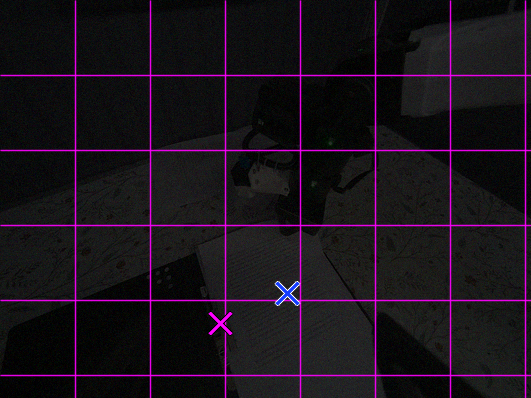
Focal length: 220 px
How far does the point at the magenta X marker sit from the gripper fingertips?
about 0.274 m
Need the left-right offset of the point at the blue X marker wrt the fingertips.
0.046 m right
